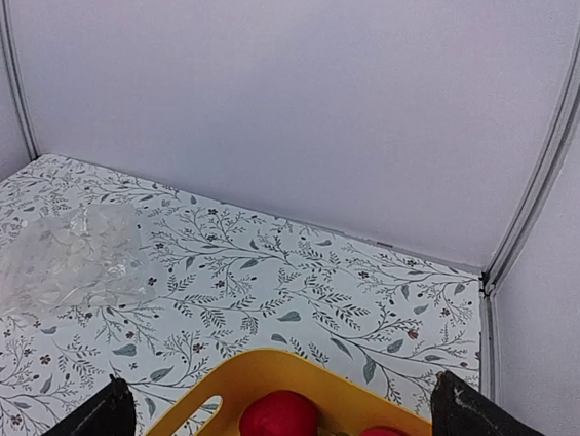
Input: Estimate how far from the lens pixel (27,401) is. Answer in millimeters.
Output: 309 millimeters
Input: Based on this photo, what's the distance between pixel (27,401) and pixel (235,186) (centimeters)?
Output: 51.1 centimeters
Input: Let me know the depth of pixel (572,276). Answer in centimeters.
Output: 32.7 centimeters
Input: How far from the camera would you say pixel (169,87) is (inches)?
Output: 23.2 inches
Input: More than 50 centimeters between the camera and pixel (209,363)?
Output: no
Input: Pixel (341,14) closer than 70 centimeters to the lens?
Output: yes
